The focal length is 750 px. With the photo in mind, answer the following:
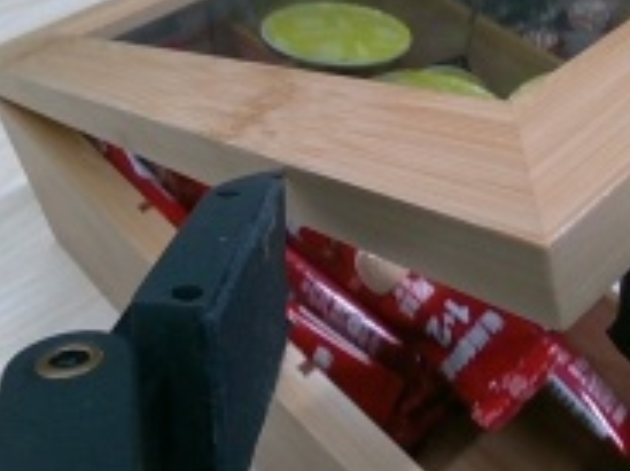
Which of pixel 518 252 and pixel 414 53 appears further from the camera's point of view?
pixel 414 53

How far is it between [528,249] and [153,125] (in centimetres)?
10.0

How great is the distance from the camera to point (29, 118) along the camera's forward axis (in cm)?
24.1

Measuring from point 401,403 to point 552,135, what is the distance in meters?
0.11

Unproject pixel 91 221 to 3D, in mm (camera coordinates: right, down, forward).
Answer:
(-66, -4, 231)

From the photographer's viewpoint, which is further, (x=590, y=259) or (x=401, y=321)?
(x=401, y=321)

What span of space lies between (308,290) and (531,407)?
0.09 meters

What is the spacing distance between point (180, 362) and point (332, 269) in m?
0.12

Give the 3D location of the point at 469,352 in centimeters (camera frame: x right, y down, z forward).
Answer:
(3.7, 2.7, 17.4)

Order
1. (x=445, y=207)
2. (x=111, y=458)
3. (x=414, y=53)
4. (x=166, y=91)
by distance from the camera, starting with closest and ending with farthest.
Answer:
1. (x=111, y=458)
2. (x=445, y=207)
3. (x=166, y=91)
4. (x=414, y=53)

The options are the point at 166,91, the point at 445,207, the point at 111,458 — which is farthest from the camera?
the point at 166,91

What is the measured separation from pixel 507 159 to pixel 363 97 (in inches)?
1.40

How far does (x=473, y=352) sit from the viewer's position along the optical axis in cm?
17.4

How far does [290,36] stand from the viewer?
259 mm

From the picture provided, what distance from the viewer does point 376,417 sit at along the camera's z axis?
18.1cm

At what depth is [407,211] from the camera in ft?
0.29

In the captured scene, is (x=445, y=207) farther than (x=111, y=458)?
Yes

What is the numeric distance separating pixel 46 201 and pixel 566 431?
19.3 centimetres

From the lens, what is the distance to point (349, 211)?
0.10 m

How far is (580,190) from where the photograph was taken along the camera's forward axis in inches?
2.93

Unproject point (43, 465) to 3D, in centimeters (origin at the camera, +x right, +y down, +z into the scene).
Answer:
(-2.0, 1.7, 5.8)

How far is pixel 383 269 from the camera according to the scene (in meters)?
0.19

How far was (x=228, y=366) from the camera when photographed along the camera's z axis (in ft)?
0.25
